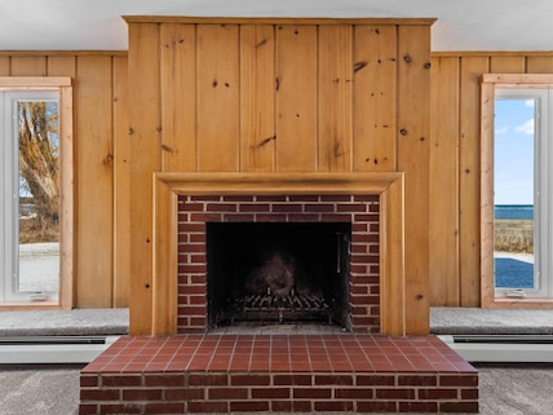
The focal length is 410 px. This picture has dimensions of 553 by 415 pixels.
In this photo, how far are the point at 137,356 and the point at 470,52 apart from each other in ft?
10.5

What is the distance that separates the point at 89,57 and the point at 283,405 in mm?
2891

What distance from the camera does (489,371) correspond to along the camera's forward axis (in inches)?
104

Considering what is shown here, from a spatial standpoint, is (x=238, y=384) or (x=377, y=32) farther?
(x=377, y=32)

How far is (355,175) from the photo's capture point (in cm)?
259

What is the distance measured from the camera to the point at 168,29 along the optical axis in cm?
261

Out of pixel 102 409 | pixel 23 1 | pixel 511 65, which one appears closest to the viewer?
pixel 102 409

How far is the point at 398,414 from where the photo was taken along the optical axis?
81.3 inches

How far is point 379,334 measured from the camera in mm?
2616

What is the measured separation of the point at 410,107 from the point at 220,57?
124 centimetres

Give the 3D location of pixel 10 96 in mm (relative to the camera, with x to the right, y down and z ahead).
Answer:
(-2095, -876, 3271)

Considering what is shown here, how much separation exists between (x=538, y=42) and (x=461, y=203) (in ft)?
4.21

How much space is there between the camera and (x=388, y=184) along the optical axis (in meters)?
2.61

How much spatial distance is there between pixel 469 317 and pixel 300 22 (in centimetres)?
233

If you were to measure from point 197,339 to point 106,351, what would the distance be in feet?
1.68

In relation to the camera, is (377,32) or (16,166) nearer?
(377,32)

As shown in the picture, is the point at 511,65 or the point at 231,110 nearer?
the point at 231,110

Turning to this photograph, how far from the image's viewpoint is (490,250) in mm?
3193

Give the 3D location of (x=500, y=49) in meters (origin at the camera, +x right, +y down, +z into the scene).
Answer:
(1.72, -1.21, 3.17)

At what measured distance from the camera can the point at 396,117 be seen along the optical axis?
262 cm

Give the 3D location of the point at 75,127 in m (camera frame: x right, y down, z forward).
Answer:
(-1.57, -0.63, 3.24)

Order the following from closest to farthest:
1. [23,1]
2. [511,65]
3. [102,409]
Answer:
[102,409] → [23,1] → [511,65]

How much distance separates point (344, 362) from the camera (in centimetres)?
219
